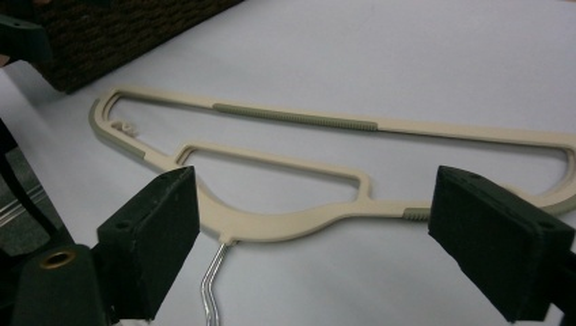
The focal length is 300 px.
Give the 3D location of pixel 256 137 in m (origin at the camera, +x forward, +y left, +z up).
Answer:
(0.247, 0.026, 0.021)

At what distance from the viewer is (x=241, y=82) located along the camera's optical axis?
304mm

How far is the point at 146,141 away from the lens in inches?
10.42

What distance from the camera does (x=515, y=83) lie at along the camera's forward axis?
24.6 centimetres

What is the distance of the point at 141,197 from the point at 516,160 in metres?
0.23

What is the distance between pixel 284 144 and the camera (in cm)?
23.8

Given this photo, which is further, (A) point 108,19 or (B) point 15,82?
(B) point 15,82

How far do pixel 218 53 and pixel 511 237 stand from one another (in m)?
0.34

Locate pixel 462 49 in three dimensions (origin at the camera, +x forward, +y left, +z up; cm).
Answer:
(28.8, -17.2, 11.1)

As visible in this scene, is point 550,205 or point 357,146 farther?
point 357,146

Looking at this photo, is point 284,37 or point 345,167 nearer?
point 345,167

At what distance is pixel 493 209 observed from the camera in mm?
74

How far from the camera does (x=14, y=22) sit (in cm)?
17.3

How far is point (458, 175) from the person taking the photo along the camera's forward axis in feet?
0.29

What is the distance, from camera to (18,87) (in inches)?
14.46

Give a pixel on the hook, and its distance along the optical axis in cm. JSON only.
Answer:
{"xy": [211, 279], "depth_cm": 17.4}

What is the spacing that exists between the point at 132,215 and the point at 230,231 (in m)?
0.12

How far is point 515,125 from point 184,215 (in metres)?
0.24
